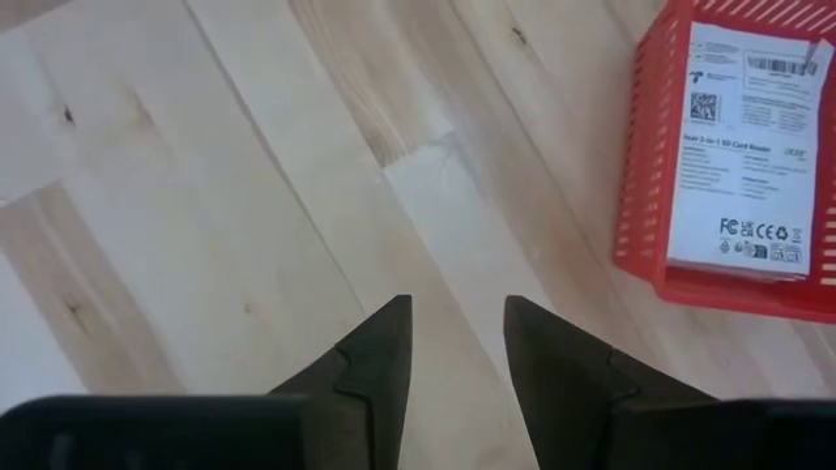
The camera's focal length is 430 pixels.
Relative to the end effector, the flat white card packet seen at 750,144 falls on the right.
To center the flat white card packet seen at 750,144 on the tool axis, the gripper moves 14.8 centimetres right and 2.7 centimetres up.
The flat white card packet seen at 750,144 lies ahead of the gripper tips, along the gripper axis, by 10.9 centimetres.
